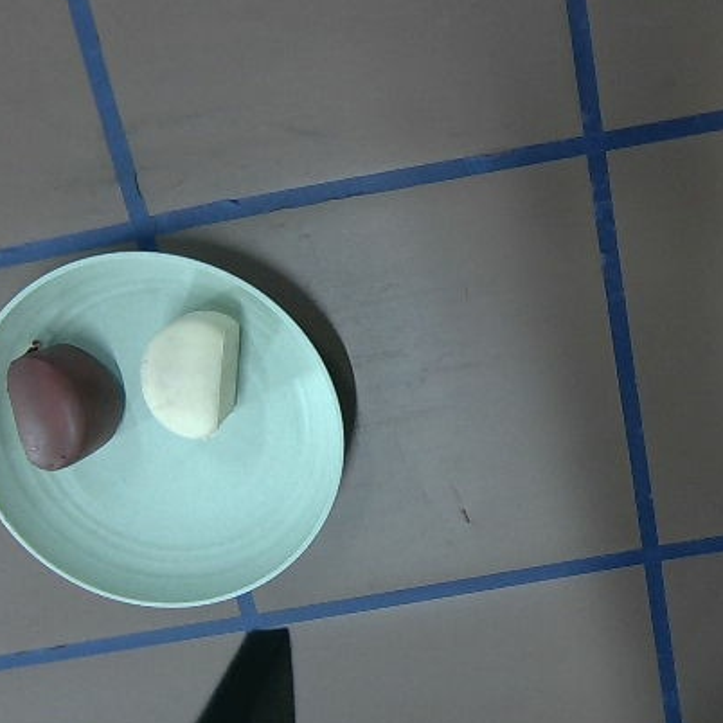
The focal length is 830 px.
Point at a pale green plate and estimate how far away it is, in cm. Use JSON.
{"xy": [160, 520], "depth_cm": 47.3}
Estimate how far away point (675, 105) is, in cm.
42.3
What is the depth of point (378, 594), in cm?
49.0
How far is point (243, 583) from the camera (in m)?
0.46
